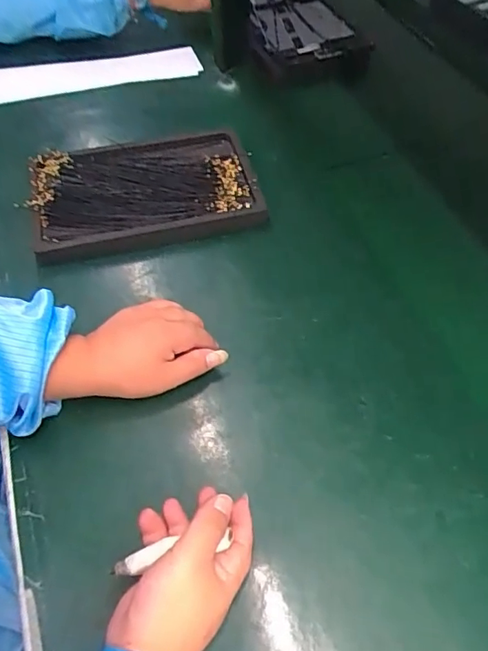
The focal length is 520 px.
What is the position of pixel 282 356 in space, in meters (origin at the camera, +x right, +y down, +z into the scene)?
(0.036, 0.028, 0.475)

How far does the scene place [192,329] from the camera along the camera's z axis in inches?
17.78

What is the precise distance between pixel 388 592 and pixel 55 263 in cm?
41.3

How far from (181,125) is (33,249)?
0.967 feet

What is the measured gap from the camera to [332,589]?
1.213 ft

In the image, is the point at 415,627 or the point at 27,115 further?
the point at 27,115

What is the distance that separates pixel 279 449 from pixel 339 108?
57.7 centimetres

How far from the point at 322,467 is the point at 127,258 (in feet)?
0.925

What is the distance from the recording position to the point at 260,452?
42.5 cm

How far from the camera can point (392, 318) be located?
50.6cm

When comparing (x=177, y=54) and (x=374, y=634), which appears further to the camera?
(x=177, y=54)

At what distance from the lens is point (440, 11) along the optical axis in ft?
2.882

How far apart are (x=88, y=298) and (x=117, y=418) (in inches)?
5.93

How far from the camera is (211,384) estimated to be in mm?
453

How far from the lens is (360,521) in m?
0.394

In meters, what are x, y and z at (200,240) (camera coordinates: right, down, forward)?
(-0.045, -0.090, 0.547)

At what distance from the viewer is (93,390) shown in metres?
0.428

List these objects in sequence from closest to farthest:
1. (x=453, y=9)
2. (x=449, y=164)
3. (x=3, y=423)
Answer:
1. (x=3, y=423)
2. (x=449, y=164)
3. (x=453, y=9)

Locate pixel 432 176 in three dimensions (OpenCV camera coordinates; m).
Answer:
(0.246, -0.194, 0.678)

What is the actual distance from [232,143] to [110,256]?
214 mm

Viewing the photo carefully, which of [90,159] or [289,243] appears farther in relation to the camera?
[90,159]

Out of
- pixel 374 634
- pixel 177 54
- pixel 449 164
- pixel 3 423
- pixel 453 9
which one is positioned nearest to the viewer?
pixel 374 634

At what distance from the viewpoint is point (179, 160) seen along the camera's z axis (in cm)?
59.8
